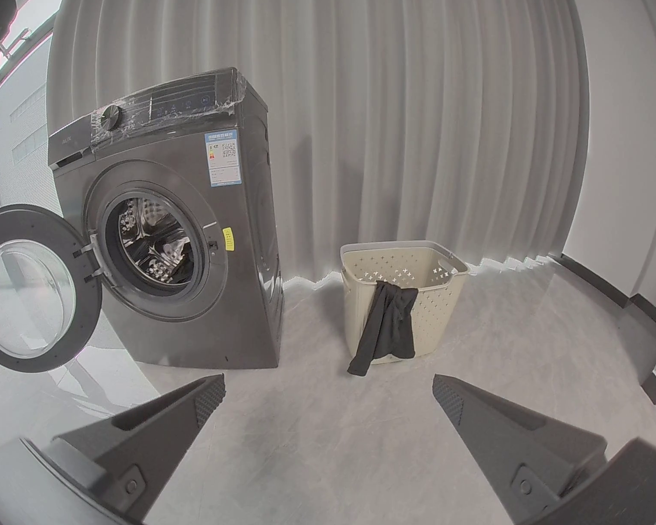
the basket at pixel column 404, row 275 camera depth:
85cm
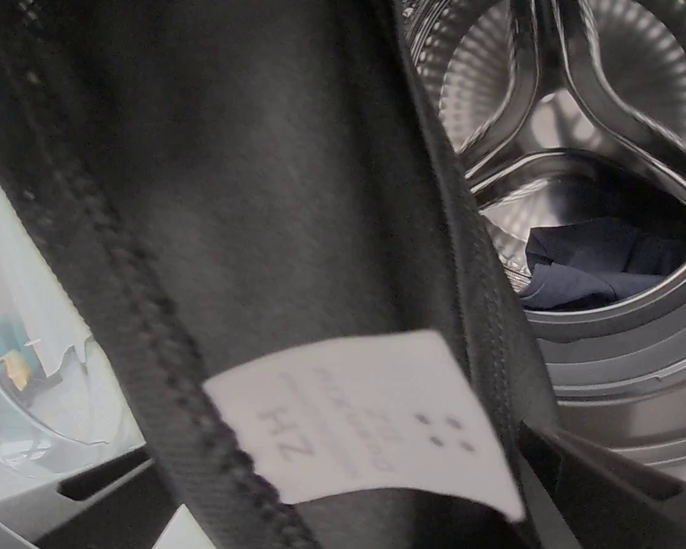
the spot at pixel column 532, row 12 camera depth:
29cm
